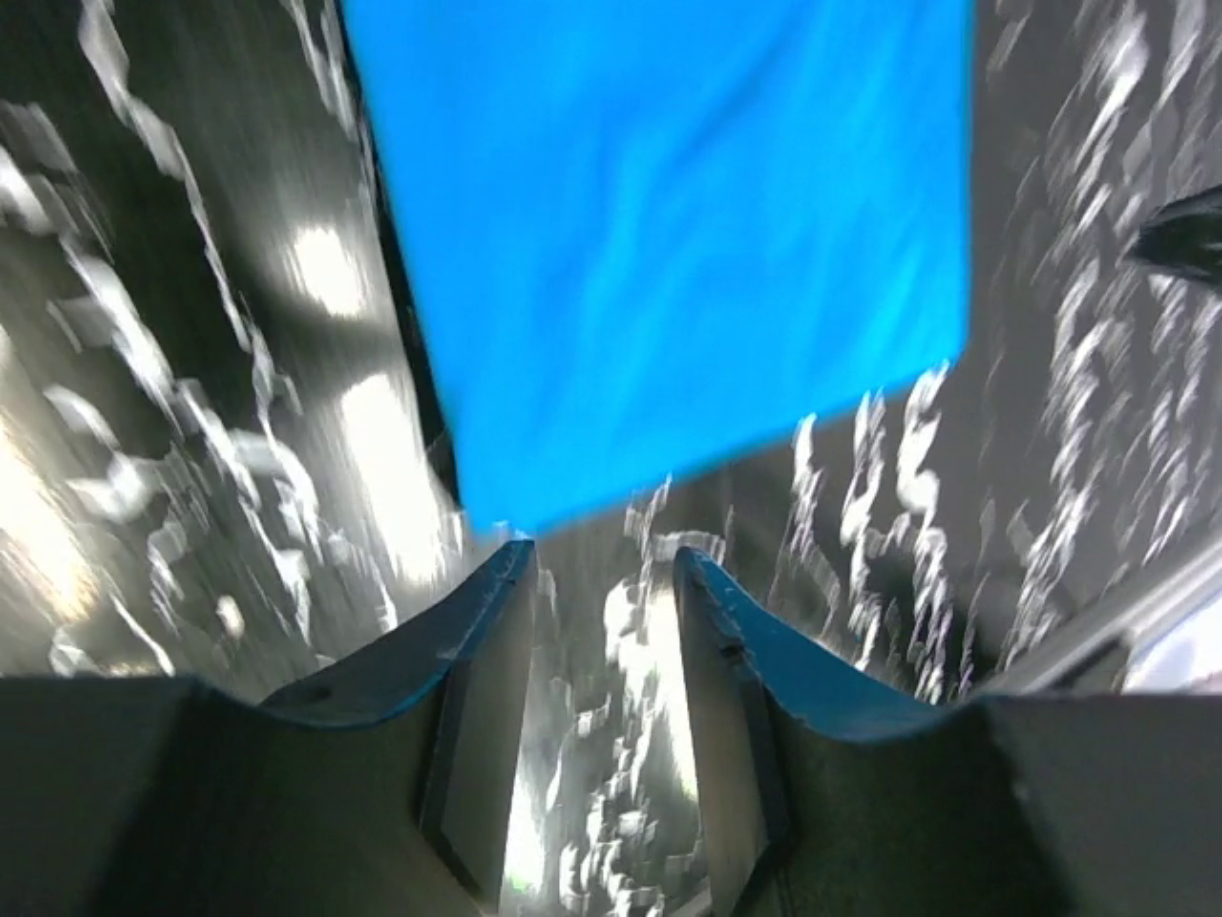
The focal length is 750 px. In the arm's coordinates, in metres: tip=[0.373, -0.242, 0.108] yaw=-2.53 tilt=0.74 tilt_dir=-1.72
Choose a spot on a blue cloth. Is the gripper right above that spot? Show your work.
Blue cloth: pixel (680, 214)
Where the gripper would land: (470, 458)
Gap right in the picture ≈ 0.068 m
Gap up in the picture ≈ 0.064 m
Picture right, in the arm's axes = (cos(yaw), sin(yaw)) = (cos(-2.53), sin(-2.53)) = (-0.819, -0.574)
Picture up, in the arm's axes = (-sin(yaw), cos(yaw)) = (0.574, -0.819)
Move = gap right × picture right + gap up × picture up = 0.068 × (-0.819, -0.574) + 0.064 × (0.574, -0.819) = (-0.019, -0.091) m
Target = tip + move = (0.373, -0.242) + (-0.019, -0.091) = (0.354, -0.333) m
Length of the move = √((-0.019)² + (-0.091)²) = 0.093 m
Lined up (within 0.02 m)? 0.093 ≥ 0.02, so no
